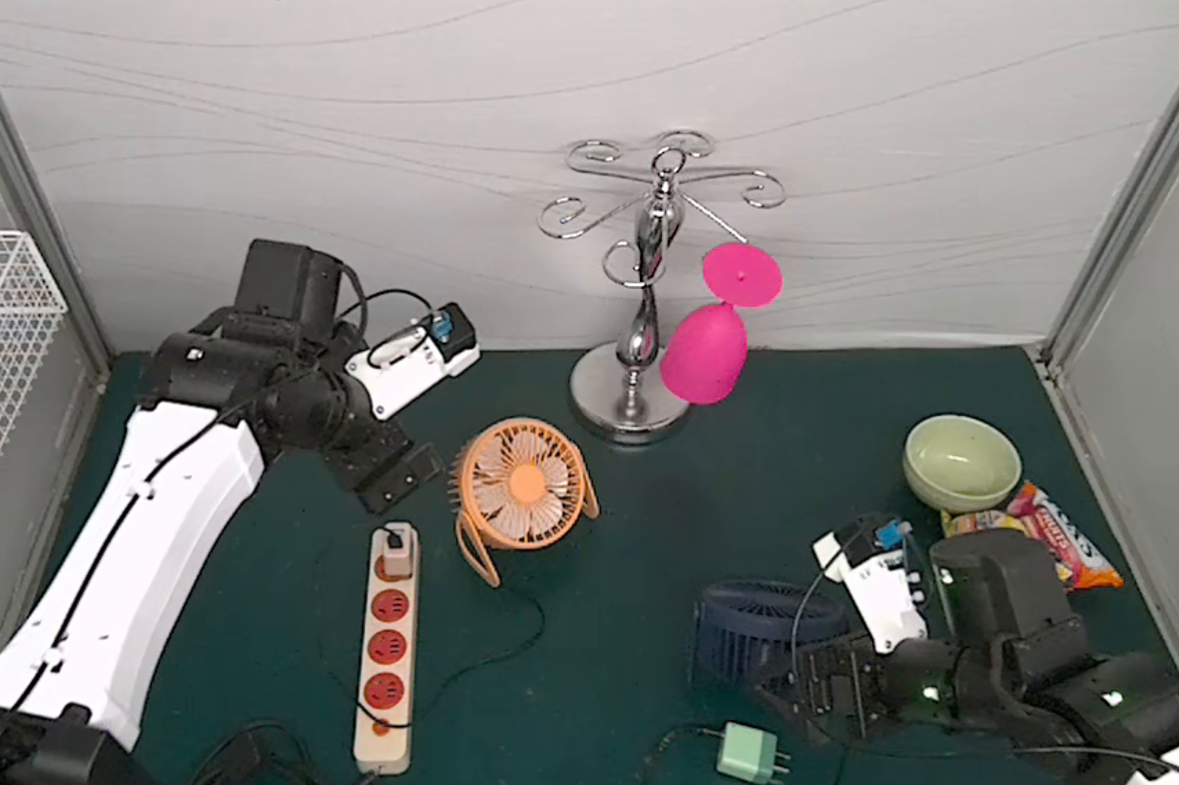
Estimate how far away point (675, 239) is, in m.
0.999
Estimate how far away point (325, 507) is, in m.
0.748
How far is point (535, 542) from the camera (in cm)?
99.7
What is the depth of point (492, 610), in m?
1.019
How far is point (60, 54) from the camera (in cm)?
96.7
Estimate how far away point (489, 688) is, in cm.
96.5
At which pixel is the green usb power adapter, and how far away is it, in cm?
(751, 753), 88.8 cm
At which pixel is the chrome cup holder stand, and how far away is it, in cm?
(624, 393), 119.0 cm
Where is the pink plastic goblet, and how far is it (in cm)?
(704, 361), 101.7 cm
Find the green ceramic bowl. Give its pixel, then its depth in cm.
(957, 463), 109.2 cm
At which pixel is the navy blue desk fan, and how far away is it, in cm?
(734, 622), 88.9 cm
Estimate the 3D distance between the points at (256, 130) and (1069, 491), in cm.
95.9
